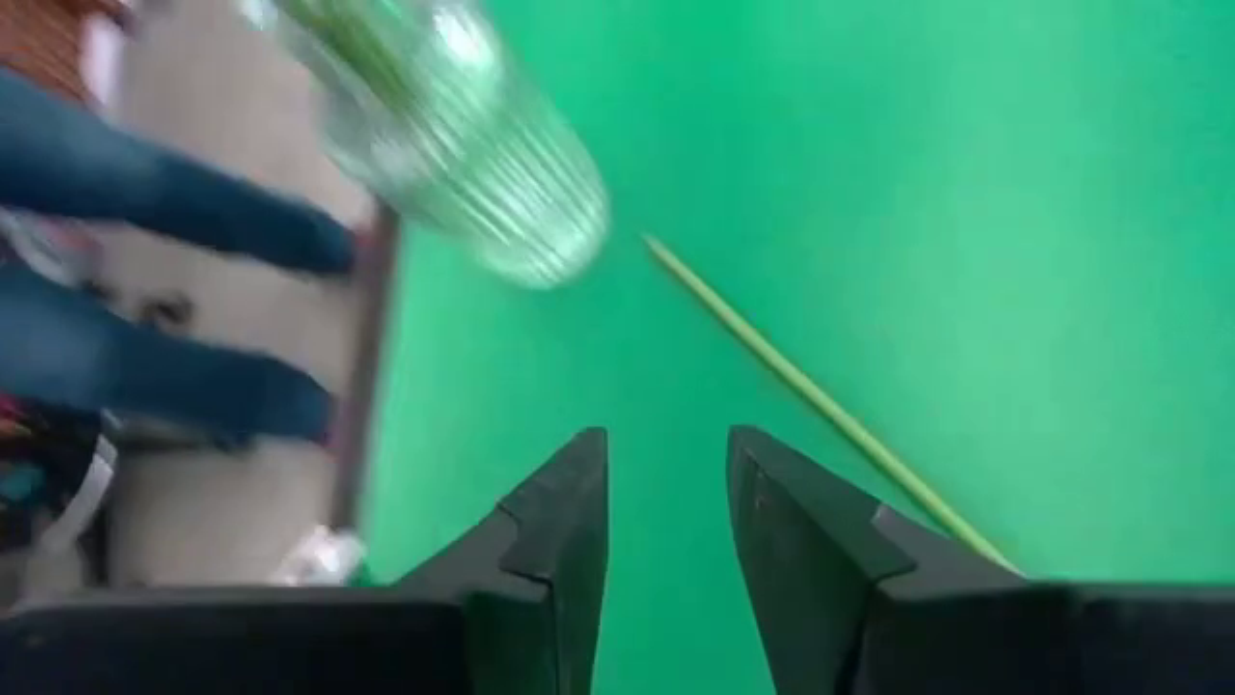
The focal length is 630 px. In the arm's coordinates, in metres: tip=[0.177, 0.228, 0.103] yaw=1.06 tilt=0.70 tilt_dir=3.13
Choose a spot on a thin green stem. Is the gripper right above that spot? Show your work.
Thin green stem: at (830, 404)
Spot straight below the gripper: (771, 471)
Offset right in the picture ≈ 0.021 m
Offset up in the picture ≈ 0.021 m
Picture right, in the arm's axes = (cos(yaw), sin(yaw)) = (cos(1.06), sin(1.06)) = (0.489, 0.872)
Picture up, in the arm's axes = (-sin(yaw), cos(yaw)) = (-0.872, 0.489)
Move = offset right × picture right + offset up × picture up = 0.021 × (0.489, 0.872) + 0.021 × (-0.872, 0.489) = (-0.008, 0.029) m
New position = tip + move = (0.177, 0.228) + (-0.008, 0.029) = (0.169, 0.257) m
Distance to move = √((-0.008)² + 0.029²) = 0.030 m
Lined up (within 0.02 m)? 0.030 ≥ 0.02, so no
